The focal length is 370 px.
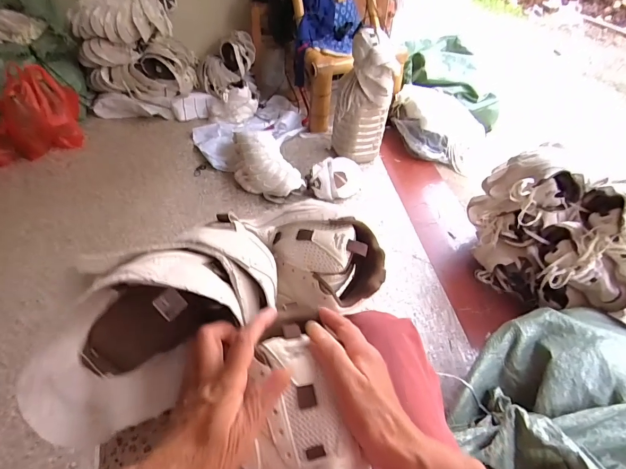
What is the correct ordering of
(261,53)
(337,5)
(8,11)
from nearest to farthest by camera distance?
(8,11), (337,5), (261,53)

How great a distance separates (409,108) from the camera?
5.315ft

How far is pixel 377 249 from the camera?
0.440 metres

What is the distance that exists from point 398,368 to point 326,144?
1.369 m

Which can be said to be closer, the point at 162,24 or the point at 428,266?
the point at 428,266

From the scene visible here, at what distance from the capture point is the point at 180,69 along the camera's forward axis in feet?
5.672

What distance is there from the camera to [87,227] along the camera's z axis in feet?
3.931

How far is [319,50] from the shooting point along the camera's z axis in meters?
1.590

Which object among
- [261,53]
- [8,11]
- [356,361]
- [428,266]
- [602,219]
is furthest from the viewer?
[261,53]

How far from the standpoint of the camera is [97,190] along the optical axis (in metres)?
1.313

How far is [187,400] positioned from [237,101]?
5.061ft

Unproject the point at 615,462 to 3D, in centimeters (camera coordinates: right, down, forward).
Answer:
(52.3, 39.4, 64.1)

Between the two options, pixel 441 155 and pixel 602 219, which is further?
pixel 441 155

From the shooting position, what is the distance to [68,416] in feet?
1.125

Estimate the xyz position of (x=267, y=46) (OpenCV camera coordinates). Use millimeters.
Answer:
(-241, -989, 1951)

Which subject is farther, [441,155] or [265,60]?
[265,60]

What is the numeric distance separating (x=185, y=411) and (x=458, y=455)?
0.696ft

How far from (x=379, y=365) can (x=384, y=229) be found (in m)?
0.957

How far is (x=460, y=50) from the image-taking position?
6.449 feet

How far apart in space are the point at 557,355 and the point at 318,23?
62.31 inches

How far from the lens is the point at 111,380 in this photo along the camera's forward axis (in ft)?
1.151

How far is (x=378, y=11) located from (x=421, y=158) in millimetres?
874

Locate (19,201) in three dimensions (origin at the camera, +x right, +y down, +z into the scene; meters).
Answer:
(-0.985, -0.110, 1.247)
